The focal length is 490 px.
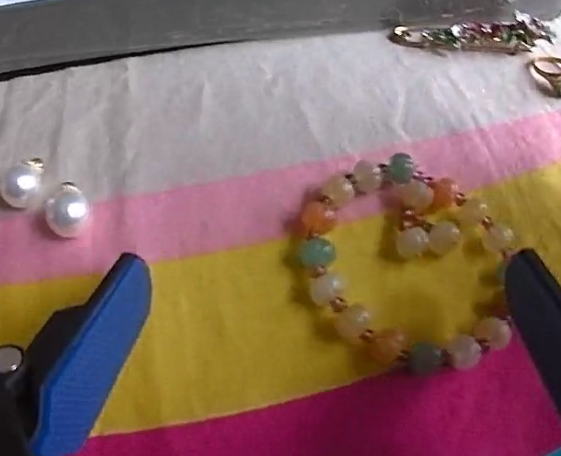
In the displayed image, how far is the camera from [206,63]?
173mm

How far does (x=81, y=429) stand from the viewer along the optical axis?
8.4 cm

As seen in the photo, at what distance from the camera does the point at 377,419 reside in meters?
0.121

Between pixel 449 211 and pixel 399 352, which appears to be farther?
pixel 449 211

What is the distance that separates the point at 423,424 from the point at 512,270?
1.87 inches

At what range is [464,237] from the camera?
146 millimetres

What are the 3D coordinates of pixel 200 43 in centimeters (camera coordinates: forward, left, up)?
(17.5, 3.2, 6.9)

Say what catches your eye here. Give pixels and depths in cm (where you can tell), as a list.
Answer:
- enamel brooch (471, 36): 18.1 cm
- pastel bead bracelet (403, 272)
- grey tray (174, 31): 16.6 cm

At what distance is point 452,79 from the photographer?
177mm

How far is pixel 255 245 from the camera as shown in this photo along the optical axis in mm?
142

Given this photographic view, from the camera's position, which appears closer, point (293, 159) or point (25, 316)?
point (25, 316)

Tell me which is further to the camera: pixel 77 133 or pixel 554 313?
pixel 77 133

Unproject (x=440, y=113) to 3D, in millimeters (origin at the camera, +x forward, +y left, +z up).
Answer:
(168, -58, 41)

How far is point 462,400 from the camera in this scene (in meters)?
0.123

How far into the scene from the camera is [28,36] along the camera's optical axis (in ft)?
0.498

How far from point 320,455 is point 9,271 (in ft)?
0.335

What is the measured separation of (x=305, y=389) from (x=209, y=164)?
0.075m

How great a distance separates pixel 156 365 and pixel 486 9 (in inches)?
7.51
